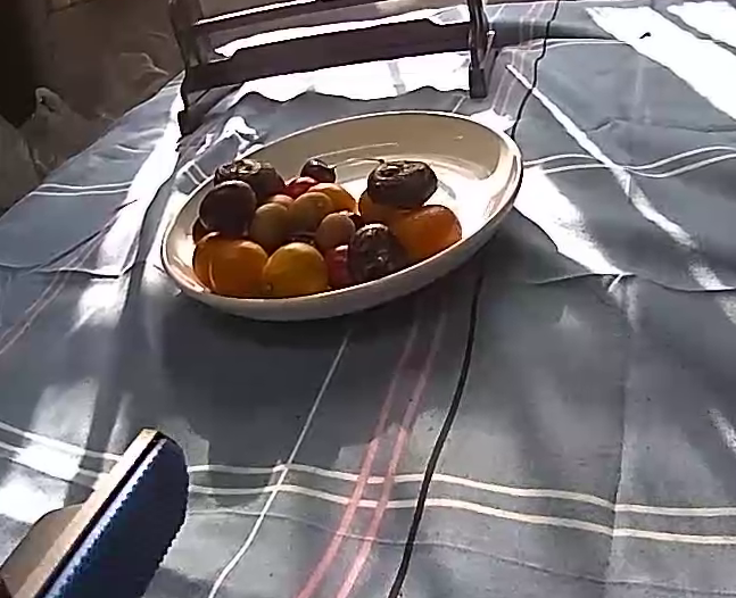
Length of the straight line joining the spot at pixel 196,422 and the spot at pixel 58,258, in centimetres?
approx. 29.5 centimetres

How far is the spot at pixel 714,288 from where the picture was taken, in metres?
approx. 0.350 metres

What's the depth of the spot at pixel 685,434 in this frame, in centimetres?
approx. 28.1 centimetres

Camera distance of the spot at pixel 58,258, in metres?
approx. 0.583 metres

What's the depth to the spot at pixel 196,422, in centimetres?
approx. 37.2 centimetres

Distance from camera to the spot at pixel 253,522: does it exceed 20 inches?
no

